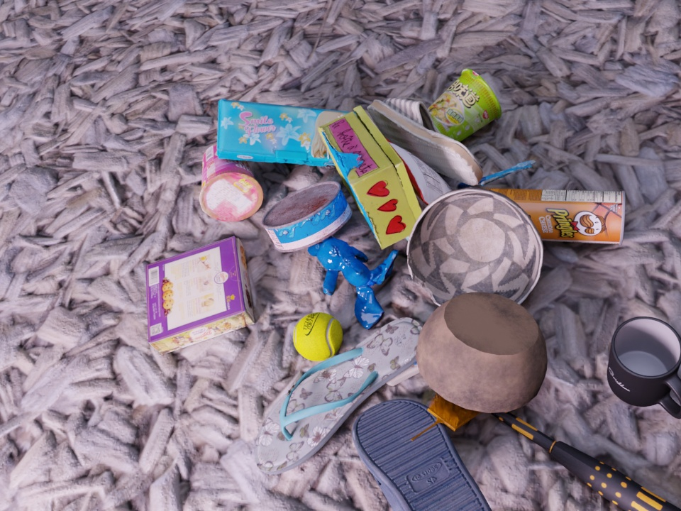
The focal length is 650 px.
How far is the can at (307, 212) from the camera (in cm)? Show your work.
Opposite edges: (267, 234), (346, 198)
Physical size parallel to the image plane ≈ 12.9 cm
Apparent size = √((346 − 267)² + (234 − 198)²) = 87 px
Distance from the camera = focal length × physical size / apparent size = 650 × 12.9 / 87 = 96.4 cm
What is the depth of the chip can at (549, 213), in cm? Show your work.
Opposite edges: (491, 190), (623, 194)
Physical size parallel to the image plane ≈ 18.7 cm
Apparent size = √((623 − 491)² + (194 − 190)²) = 132 px
Distance from the camera = focal length × physical size / apparent size = 650 × 18.7 / 132 = 92.1 cm
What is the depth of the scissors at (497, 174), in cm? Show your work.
Opposite edges: (457, 188), (535, 162)
Physical size parallel to the image plane ≈ 12.5 cm
Apparent size = √((535 − 457)² + (188 − 162)²) = 82 px
Distance from the camera = focal length × physical size / apparent size = 650 × 12.5 / 82 = 99.1 cm
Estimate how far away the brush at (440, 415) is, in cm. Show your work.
Opposite edges: (437, 394), (412, 441)
Physical size parallel to the image plane ≈ 6.2 cm
Apparent size = √((437 − 412)² + (441 − 394)²) = 53 px
Distance from the camera = focal length × physical size / apparent size = 650 × 6.2 / 53 = 76.0 cm
